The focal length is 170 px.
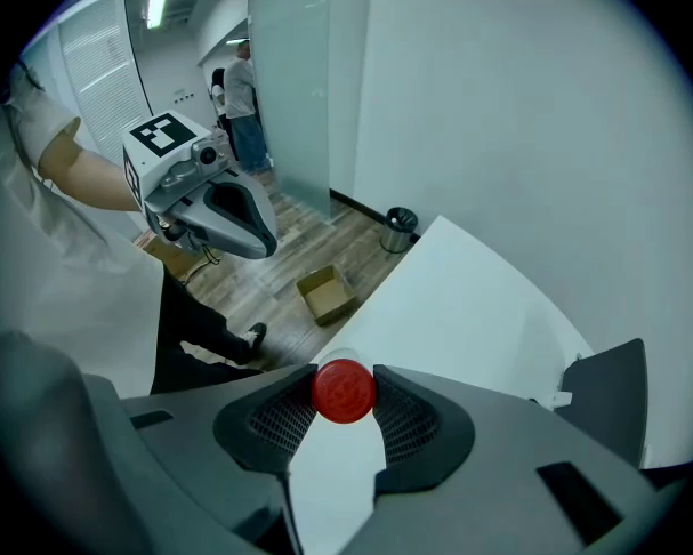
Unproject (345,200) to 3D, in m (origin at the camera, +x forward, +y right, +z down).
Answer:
(1.689, -0.014, -0.792)

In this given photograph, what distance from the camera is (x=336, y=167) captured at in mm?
1466

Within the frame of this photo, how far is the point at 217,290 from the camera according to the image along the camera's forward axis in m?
1.184

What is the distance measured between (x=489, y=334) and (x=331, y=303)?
945mm

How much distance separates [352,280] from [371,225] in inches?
24.69

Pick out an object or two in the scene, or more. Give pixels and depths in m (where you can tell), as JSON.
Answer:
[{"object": "open cardboard box", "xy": [327, 296], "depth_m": 1.184}, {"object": "red cap", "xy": [344, 392], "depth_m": 0.088}, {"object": "glass partition", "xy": [289, 95]}]

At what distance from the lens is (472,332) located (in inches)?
12.75

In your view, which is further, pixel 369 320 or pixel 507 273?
pixel 507 273

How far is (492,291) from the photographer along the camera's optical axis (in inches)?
14.93

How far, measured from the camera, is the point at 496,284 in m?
0.391

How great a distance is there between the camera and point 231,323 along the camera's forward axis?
1064 millimetres

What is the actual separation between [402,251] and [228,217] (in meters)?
1.415

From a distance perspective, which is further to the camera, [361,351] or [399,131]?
[399,131]

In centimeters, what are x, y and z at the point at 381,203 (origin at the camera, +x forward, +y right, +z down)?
(144.0, 30.9, -65.1)

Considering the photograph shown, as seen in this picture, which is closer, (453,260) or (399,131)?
(453,260)

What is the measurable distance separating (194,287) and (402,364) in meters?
1.651

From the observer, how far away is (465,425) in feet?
0.133

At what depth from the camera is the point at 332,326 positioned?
109.5 centimetres
